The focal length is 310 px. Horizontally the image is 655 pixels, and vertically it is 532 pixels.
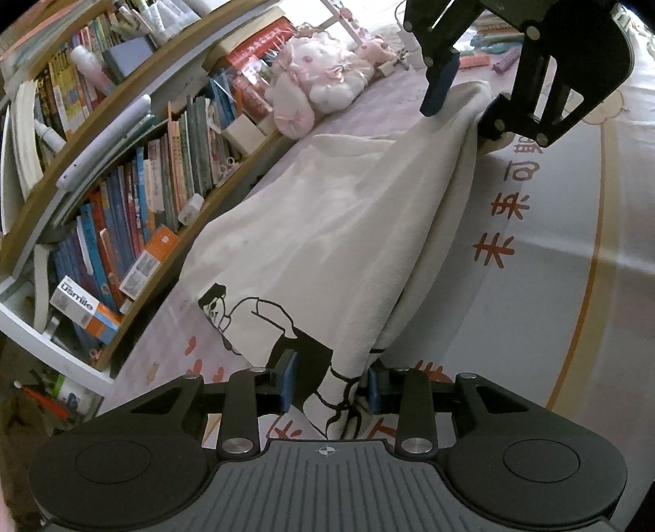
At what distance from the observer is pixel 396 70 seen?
50.0cm

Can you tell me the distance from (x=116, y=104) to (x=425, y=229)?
57.5 cm

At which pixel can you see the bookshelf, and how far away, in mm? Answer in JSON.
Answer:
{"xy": [122, 163], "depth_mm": 454}

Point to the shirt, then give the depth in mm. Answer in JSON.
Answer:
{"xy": [327, 228], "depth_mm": 225}

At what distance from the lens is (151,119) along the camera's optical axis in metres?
0.419

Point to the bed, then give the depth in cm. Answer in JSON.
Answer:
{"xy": [573, 286], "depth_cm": 11.5}

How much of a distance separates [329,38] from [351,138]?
0.373 meters

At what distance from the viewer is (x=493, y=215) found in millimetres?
170

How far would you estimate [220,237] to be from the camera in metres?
0.357

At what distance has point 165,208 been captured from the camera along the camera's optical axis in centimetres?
54.2

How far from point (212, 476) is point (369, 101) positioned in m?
0.545

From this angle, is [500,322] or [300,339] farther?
[300,339]

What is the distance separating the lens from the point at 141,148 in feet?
1.517

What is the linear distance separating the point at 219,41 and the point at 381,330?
681mm

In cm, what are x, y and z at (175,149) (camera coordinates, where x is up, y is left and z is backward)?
(26.3, 30.1, -51.2)

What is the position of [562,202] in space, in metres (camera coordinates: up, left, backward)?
(0.048, -0.141, -0.141)

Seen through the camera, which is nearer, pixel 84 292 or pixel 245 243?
pixel 245 243

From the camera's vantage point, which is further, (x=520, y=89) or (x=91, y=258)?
(x=91, y=258)

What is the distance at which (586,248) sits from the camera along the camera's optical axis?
11.8 cm

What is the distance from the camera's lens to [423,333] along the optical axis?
15.8cm
